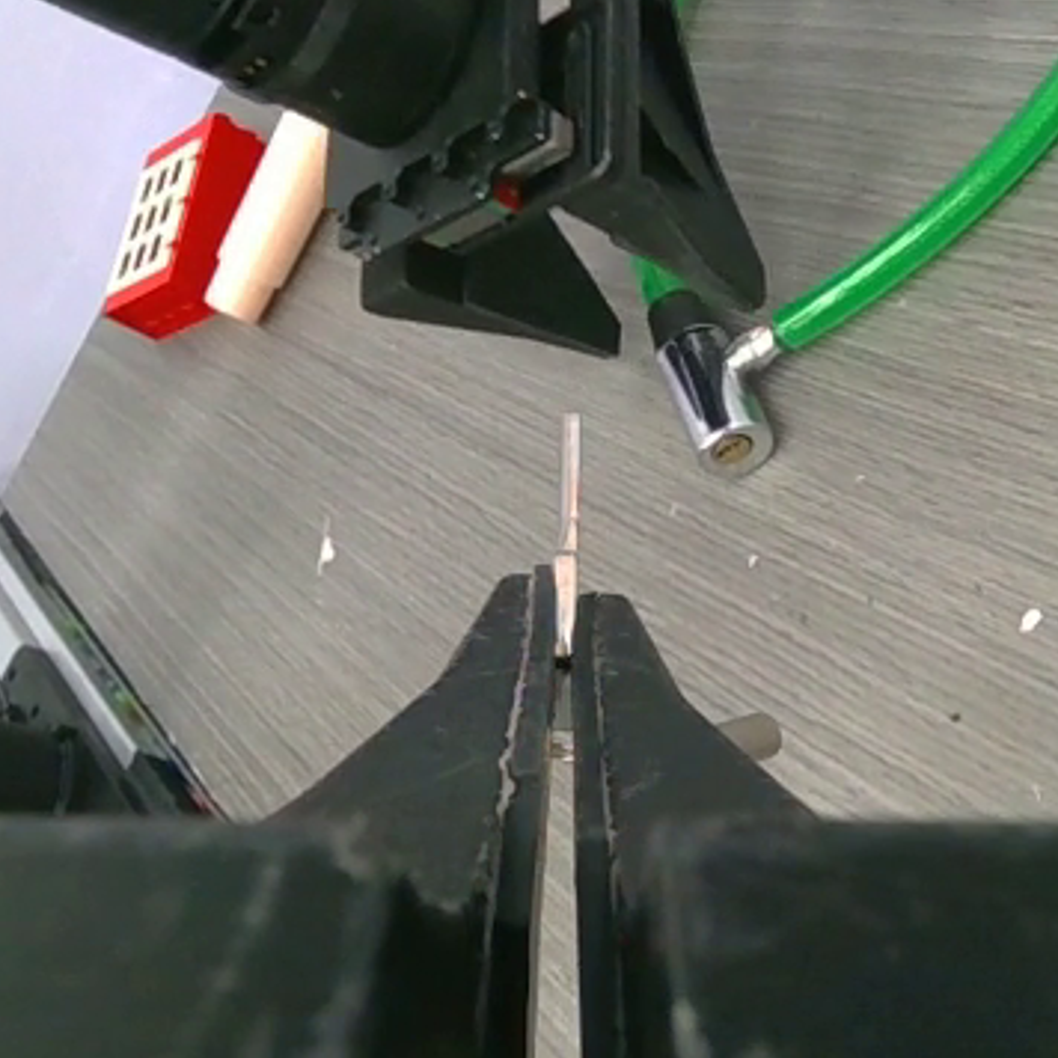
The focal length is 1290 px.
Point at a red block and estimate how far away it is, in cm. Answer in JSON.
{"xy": [191, 179], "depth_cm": 61.2}
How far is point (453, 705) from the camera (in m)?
0.105
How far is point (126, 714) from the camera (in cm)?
54.0
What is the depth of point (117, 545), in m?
0.602
